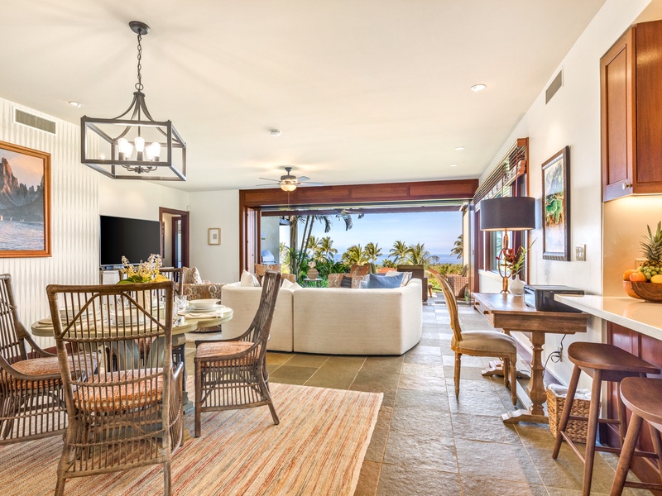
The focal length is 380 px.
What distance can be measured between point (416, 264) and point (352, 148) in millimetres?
6431

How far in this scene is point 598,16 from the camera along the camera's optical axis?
2.33 m

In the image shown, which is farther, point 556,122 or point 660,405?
point 556,122

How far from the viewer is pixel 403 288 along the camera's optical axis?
430cm

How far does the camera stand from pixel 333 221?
522 inches

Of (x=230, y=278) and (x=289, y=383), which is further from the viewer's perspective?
(x=230, y=278)

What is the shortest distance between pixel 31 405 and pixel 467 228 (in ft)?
28.4

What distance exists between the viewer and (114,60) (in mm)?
2885

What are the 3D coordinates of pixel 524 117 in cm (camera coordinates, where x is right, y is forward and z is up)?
(210, 410, 142)

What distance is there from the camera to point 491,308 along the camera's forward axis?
257cm

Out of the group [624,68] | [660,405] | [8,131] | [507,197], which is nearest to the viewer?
[660,405]

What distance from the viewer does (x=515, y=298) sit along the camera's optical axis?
3.14m

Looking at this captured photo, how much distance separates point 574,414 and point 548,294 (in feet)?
2.39

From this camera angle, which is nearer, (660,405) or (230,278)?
(660,405)

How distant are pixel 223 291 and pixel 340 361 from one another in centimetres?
163

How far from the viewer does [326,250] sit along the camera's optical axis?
39.6ft

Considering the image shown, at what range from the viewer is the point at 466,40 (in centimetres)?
263

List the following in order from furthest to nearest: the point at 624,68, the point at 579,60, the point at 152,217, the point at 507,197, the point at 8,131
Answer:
1. the point at 152,217
2. the point at 8,131
3. the point at 507,197
4. the point at 579,60
5. the point at 624,68

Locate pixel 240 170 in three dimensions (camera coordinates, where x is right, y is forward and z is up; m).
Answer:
(-1.64, 6.84, 1.40)

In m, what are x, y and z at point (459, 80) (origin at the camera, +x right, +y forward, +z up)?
(1.11, 3.26, 1.45)

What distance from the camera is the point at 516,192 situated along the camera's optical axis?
4.33m

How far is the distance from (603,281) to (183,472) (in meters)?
2.57

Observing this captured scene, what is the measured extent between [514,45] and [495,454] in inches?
107
